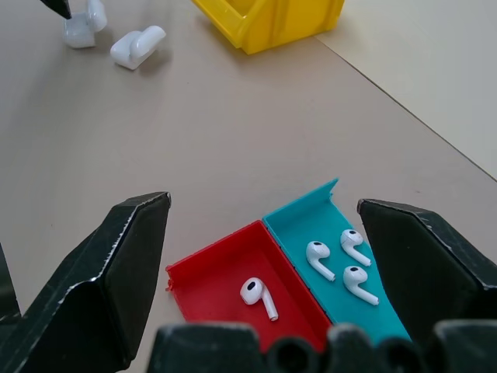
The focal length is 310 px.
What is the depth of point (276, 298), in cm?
19.9
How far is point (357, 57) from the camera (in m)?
0.363
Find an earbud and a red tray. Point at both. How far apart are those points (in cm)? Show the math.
Earbud: at (354, 275), depth ≈ 20.2 cm
Red tray: at (206, 280), depth ≈ 20.3 cm
Gap in the image plane ≈ 9.8 cm
Depth gap = 20.3 - 20.2 = 0.1 cm
Straight-line distance = sqrt(gap in the image plane^2 + depth gap^2) = sqrt(9.8^2 + 0.1^2) = 9.8 cm
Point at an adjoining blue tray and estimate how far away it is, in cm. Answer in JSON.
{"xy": [311, 217], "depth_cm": 23.3}
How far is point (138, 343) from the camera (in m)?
0.070
